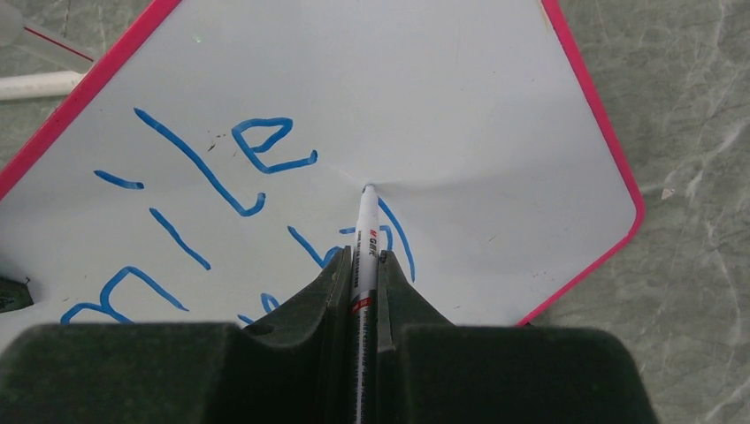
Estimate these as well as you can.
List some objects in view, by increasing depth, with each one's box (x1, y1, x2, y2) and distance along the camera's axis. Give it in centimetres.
- whiteboard with pink border: [0, 0, 643, 347], 15.9 cm
- white plastic tube: [0, 0, 95, 73], 34.9 cm
- white plastic tube: [0, 71, 84, 101], 42.2 cm

